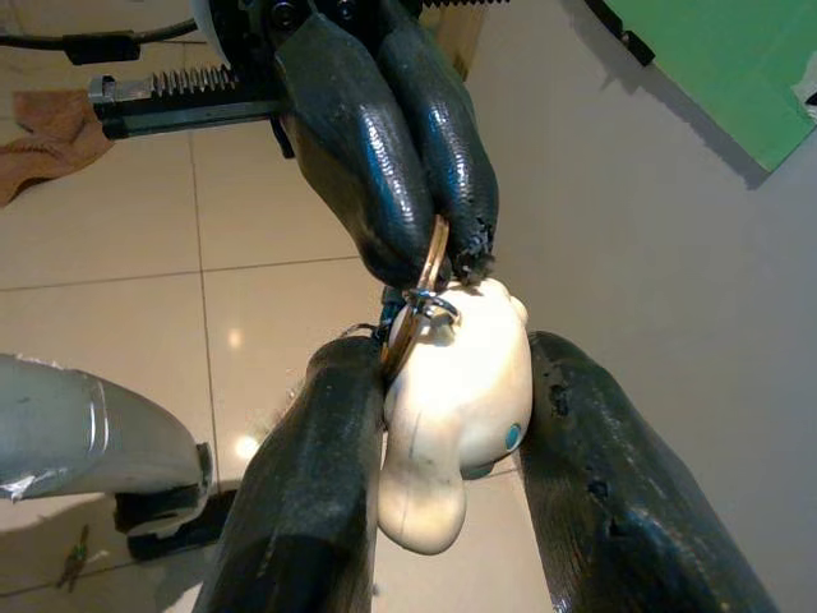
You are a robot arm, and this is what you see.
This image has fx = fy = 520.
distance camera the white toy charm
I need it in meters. 0.074 m
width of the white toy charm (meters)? 0.021 m
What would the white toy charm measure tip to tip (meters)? 0.043 m
